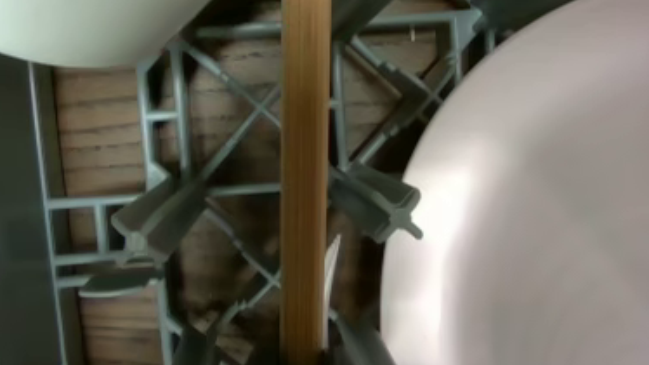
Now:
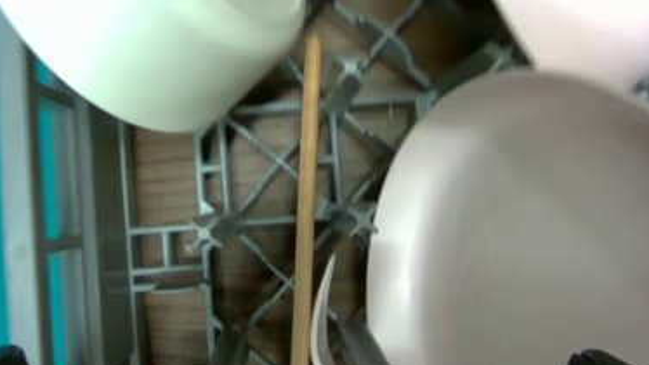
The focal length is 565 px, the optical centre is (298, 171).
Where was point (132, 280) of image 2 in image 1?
[55, 273]
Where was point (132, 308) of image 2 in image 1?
[57, 311]
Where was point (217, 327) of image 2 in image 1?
[175, 332]
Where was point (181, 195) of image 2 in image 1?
[124, 151]
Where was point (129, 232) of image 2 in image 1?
[47, 205]
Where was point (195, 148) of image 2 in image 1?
[138, 87]
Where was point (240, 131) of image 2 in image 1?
[203, 62]
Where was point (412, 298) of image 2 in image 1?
[447, 307]
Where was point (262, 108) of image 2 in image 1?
[234, 30]
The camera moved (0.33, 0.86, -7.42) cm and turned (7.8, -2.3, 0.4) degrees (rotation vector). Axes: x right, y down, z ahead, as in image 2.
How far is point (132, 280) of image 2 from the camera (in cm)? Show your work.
In image 1: (55, 273)
Lens distortion: small
Corrected for the turn = (55, 273) rotated by (-7.8, 2.3, -0.4) degrees = (75, 354)
Disparity in y = 354 − 280 = 74 px
Pixels from centre = 354 − 171 = 183 px
Depth = (focal length × move down − pixels from centre × move ahead) ÷ disparity = (565 × 0.86 − 183 × (-7.42)) ÷ 74 = (485.9 − (-1357.86)) ÷ 74 = 1843.76 ÷ 74 = 24.9 cm
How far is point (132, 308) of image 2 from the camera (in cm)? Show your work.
In image 1: (57, 311)
Lens distortion: small
Corrected for the turn = (57, 311) rotated by (-7.8, 2.3, -0.4) degrees = (75, 395)
Disparity in y = 395 − 308 = 87 px
Pixels from centre = 395 − 171 = 224 px
Depth = (focal length × move down − pixels from centre × move ahead) ÷ disparity = (565 × 0.86 − 224 × (-7.42)) ÷ 87 = (485.9 − (-1662.08)) ÷ 87 = 2147.98 ÷ 87 = 24.7 cm
